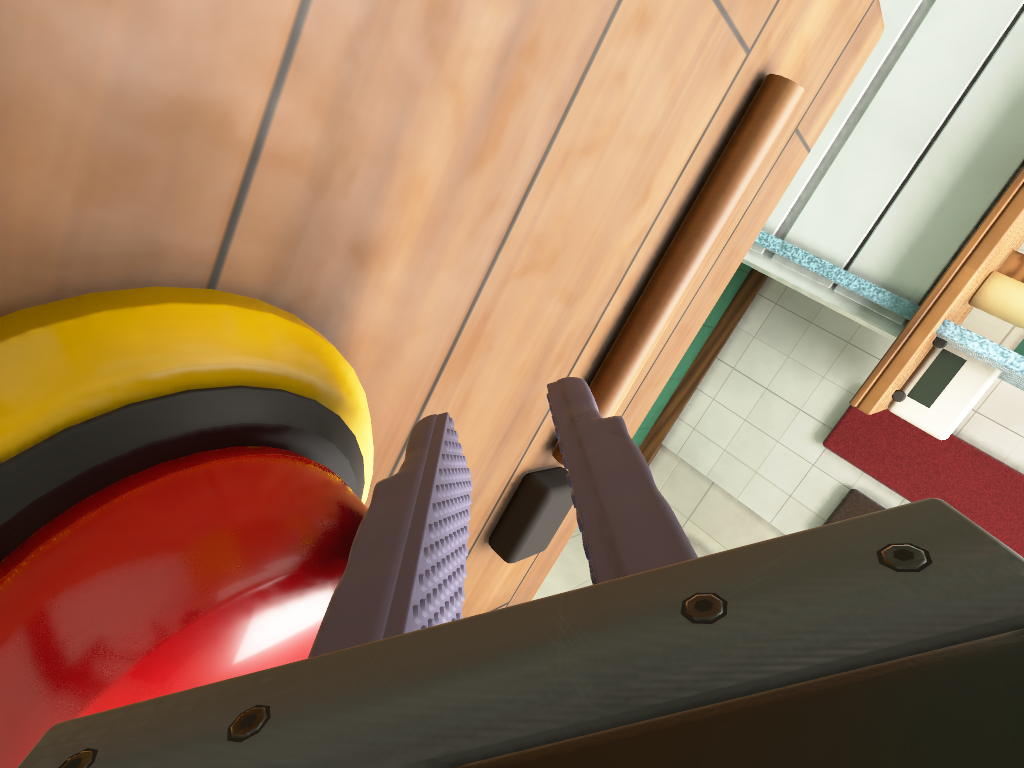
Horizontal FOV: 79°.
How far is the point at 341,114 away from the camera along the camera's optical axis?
15.6cm

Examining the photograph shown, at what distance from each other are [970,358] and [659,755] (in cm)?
220.0

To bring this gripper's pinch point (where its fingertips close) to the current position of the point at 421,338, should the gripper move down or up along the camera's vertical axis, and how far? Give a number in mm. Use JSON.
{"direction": "up", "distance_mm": 31}

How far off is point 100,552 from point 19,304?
54mm

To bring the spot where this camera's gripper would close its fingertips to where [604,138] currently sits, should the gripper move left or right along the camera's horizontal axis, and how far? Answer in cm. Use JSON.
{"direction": "right", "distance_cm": 3.6}

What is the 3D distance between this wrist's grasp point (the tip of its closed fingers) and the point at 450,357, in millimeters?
69

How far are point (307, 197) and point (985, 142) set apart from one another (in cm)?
196.6

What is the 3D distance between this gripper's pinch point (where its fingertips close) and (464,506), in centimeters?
2.9

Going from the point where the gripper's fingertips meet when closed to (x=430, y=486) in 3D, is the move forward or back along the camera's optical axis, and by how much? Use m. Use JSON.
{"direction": "back", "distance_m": 0.048}

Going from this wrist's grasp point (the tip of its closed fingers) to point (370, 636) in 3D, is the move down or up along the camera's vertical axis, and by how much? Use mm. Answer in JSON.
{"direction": "down", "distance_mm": 23}

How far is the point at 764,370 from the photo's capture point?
9.767ft

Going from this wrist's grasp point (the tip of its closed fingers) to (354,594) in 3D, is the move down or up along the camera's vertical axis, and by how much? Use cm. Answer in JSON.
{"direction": "down", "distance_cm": 2.1}

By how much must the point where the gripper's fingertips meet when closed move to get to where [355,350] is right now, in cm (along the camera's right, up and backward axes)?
(-5.0, 2.6, -2.1)

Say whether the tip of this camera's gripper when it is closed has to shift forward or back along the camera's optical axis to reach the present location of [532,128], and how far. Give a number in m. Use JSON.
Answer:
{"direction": "forward", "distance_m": 0.021}

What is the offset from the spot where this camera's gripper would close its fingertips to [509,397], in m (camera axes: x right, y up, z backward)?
(0.000, 0.008, -0.111)

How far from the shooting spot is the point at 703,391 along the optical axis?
3145mm

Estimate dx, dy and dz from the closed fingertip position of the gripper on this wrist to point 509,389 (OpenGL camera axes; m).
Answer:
(0.000, 0.012, -0.107)

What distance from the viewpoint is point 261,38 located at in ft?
0.437

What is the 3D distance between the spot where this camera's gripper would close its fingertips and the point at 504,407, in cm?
11.3

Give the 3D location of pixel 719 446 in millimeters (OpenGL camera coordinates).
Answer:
(1028, -310, -3099)
